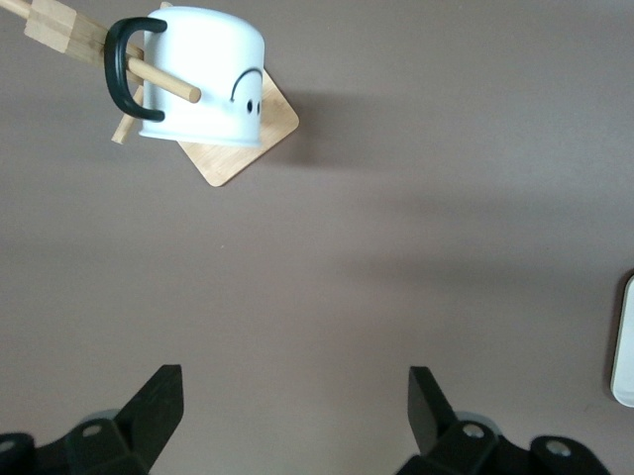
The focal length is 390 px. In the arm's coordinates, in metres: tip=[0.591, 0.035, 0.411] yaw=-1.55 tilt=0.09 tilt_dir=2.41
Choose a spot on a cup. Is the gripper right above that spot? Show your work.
Cup: at (208, 48)
Where the gripper would land: (330, 240)
Offset right in the picture ≈ -0.066 m
Offset up in the picture ≈ 0.175 m
Picture right, in the arm's axes = (cos(yaw), sin(yaw)) = (cos(-1.55), sin(-1.55)) = (0.021, -1.000)
Picture up, in the arm's axes = (-sin(yaw), cos(yaw)) = (1.000, 0.021)
Move = offset right × picture right + offset up × picture up = -0.066 × (0.021, -1.000) + 0.175 × (1.000, 0.021) = (0.174, 0.070) m
Target = tip + move = (0.591, 0.035) + (0.174, 0.070) = (0.765, 0.105) m
Distance to move = √(0.174² + 0.070²) = 0.188 m
Lined up (within 0.02 m)? 0.188 ≥ 0.02, so no
